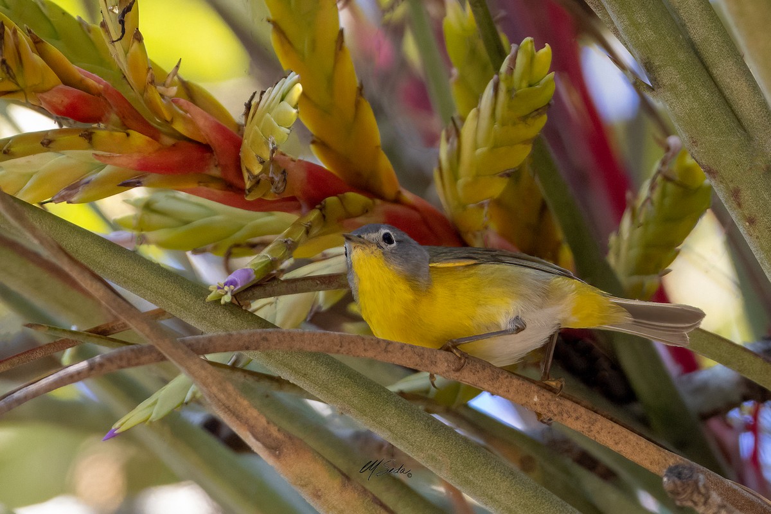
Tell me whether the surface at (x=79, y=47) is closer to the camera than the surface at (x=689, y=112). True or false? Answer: False.
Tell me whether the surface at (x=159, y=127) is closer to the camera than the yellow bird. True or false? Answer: True.
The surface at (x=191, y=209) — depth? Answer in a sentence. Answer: The depth of the surface at (x=191, y=209) is 28.8 cm.
